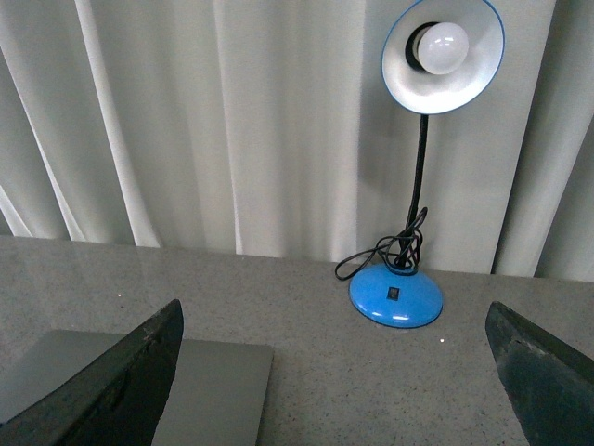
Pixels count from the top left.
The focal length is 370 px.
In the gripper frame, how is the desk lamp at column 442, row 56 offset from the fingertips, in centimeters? right: 13.2 centimeters, up: 3.5 centimeters and forward: 31.9 centimeters
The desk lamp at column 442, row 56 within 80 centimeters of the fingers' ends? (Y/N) Y
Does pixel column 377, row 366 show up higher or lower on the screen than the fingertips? lower
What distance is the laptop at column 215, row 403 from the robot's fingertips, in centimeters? 35.2 centimeters
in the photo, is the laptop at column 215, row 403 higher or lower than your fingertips lower
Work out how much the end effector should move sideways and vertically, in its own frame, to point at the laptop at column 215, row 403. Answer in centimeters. left: 9.7 centimeters and down: 29.2 centimeters
